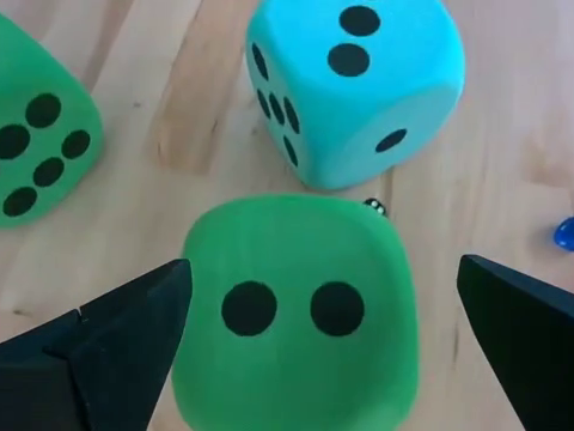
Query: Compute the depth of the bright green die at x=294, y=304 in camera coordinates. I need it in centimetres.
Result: 12.1 cm
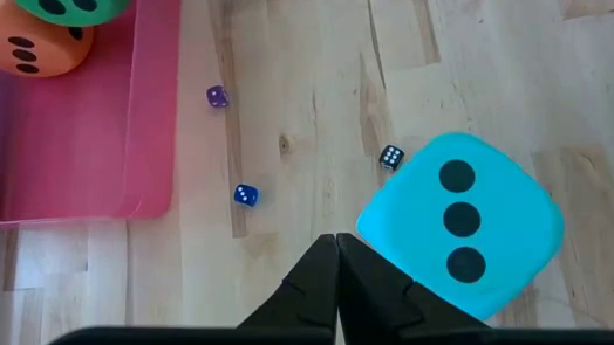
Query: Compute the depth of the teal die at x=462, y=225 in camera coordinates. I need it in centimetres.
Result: 18.1 cm
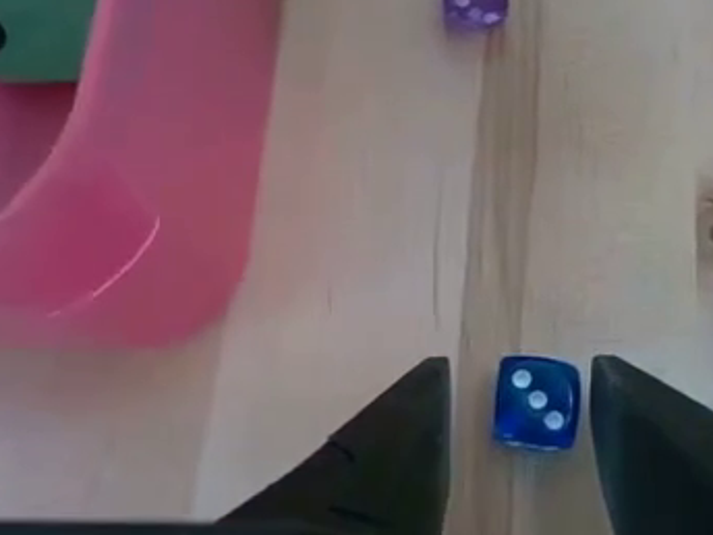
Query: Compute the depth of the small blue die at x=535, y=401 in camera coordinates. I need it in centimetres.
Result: 10.7 cm
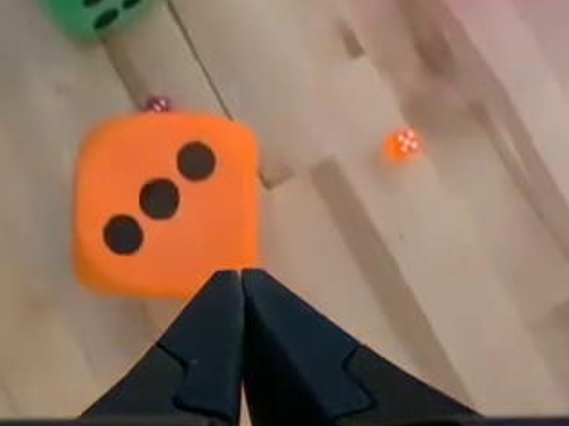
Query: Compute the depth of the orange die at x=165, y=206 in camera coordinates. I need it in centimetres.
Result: 24.3 cm
